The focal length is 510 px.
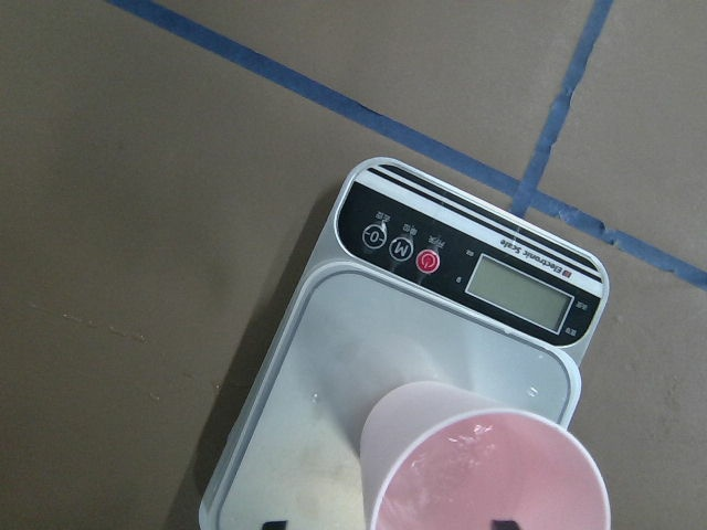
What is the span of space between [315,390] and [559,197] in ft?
0.542

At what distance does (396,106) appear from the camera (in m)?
0.267

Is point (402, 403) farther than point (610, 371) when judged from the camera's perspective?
No

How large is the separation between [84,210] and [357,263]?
0.135 meters

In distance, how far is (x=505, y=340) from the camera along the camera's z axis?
262mm

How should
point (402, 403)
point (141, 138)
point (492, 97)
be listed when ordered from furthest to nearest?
point (492, 97)
point (141, 138)
point (402, 403)

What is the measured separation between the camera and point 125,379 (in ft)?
0.835

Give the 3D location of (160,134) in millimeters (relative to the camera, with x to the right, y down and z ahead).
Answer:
(-95, -66, 253)

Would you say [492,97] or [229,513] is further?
[492,97]

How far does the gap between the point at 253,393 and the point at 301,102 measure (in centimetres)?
14.7

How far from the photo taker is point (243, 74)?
0.257m

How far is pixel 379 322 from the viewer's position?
0.251 meters

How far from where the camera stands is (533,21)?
0.896 feet

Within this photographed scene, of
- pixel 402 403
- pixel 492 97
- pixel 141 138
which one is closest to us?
pixel 402 403

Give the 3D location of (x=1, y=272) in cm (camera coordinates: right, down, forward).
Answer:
(-16.9, 0.2, 24.6)

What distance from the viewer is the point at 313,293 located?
24.5 cm

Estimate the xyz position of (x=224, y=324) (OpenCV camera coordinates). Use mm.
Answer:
(-65, 28, 259)

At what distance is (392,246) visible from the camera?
25.5 cm

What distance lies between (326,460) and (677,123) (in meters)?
0.264

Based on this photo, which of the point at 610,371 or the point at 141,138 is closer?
the point at 141,138

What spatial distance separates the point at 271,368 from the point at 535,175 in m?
0.171

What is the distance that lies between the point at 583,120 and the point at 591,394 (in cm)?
15.1

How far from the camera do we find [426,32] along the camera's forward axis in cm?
26.8
